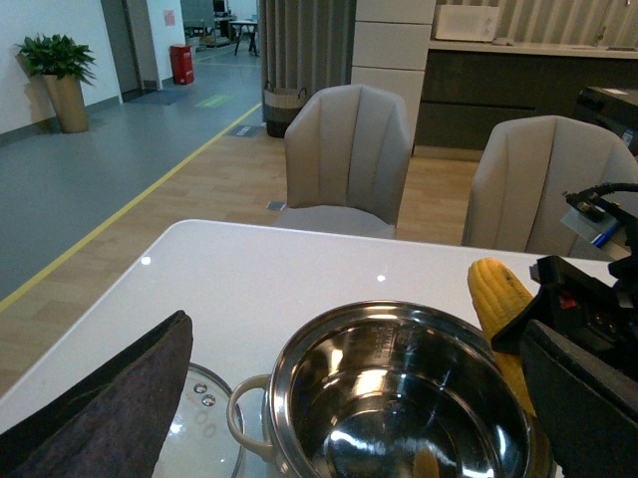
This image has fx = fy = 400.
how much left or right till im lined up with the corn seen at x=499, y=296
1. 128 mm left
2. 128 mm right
2
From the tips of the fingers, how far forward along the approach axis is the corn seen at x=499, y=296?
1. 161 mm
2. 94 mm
1
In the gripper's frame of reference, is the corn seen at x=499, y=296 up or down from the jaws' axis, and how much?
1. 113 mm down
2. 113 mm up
1
